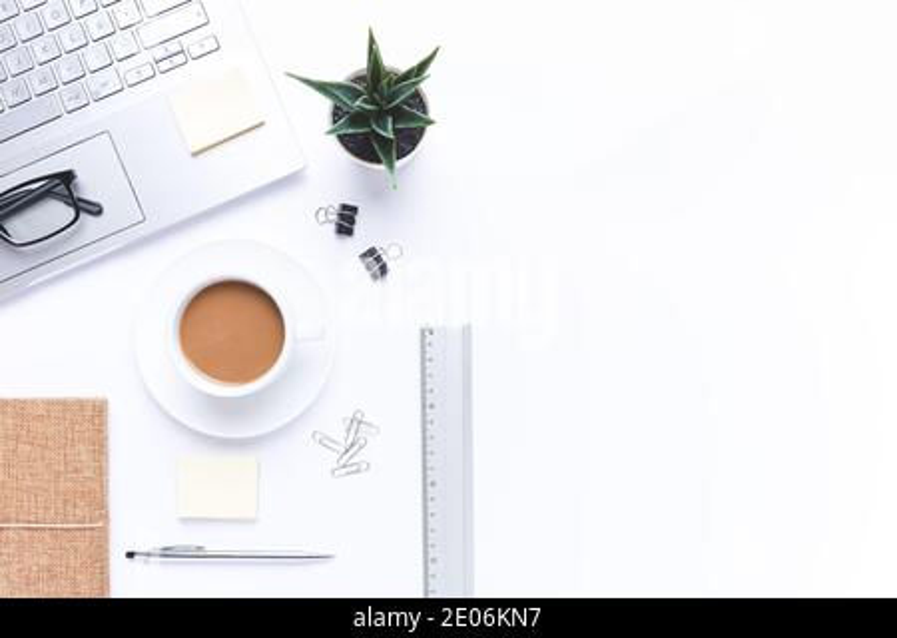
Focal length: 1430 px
Quick one: depth of the white sticky note seen at (x=216, y=110)?
954 millimetres, roughly.
Estimate the camera's range to the white coffee cup seen at (x=274, y=371).
Maybe 935 millimetres.
Depth of the spot at (x=439, y=411) from the viewer?
Somewhere near 979 millimetres.
How far back from the lens is the white pen seen at (x=222, y=555)?
985 millimetres, roughly.
Estimate the distance from the camera to the transparent ruler seen at (x=447, y=461).
The depth is 979 millimetres.
